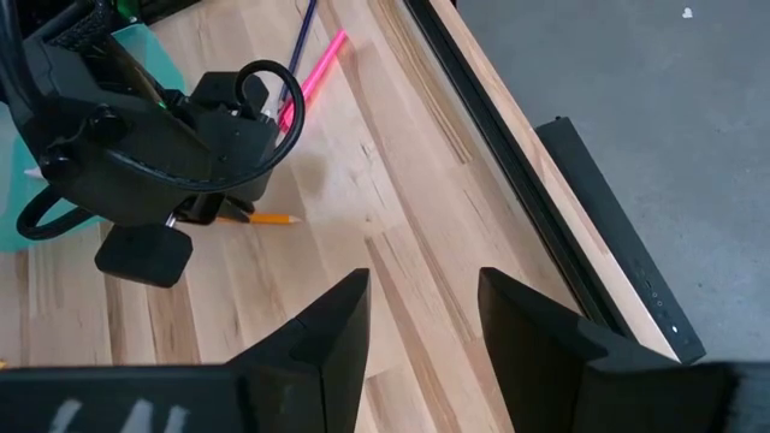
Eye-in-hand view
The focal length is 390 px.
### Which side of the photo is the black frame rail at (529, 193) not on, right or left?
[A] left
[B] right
A

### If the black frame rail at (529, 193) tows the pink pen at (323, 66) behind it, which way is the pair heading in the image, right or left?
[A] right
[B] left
A

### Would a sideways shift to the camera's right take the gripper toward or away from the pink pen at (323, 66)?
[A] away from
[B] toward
A

